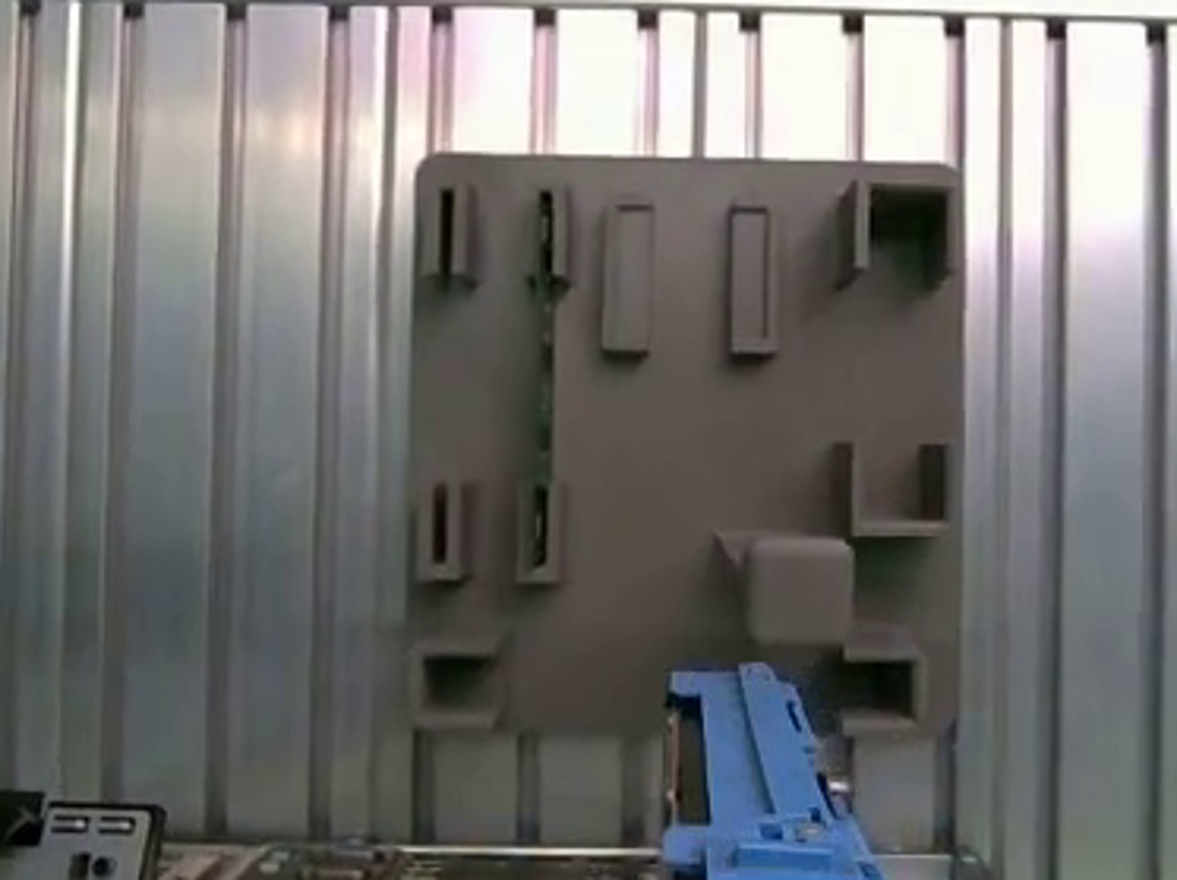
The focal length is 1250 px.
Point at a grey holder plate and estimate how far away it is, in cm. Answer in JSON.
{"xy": [692, 364], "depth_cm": 46.5}
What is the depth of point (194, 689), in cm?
47.1
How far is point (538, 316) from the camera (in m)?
0.465
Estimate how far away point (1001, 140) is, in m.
0.484
